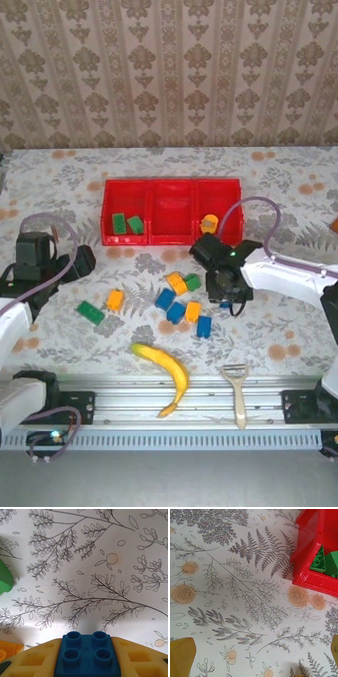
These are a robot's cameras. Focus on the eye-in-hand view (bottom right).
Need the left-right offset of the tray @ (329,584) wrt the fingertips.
0.105 metres to the right
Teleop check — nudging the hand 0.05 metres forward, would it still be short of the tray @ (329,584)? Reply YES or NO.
YES
